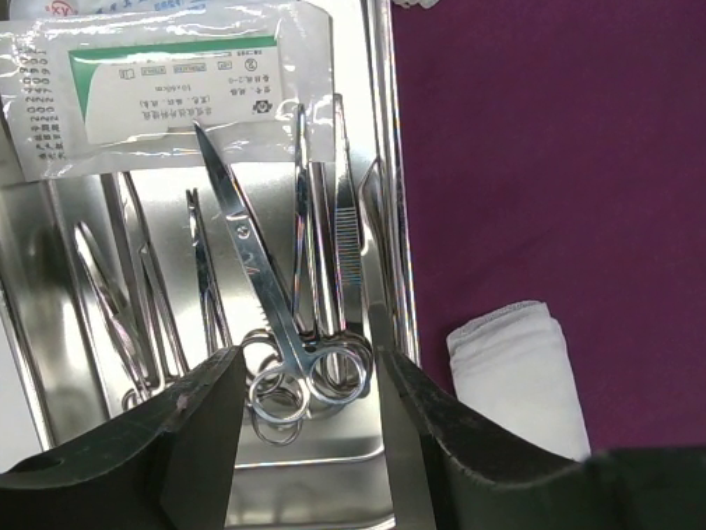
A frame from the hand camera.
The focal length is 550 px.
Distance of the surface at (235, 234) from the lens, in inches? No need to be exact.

Looks like 9 in.

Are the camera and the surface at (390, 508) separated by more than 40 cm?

No

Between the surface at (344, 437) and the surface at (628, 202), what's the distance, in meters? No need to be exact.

They're about 0.16 m apart.

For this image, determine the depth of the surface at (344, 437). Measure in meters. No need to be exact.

0.26 m from the camera.

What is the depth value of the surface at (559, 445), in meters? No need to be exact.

The depth is 0.24 m.

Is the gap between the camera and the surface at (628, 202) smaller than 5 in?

No

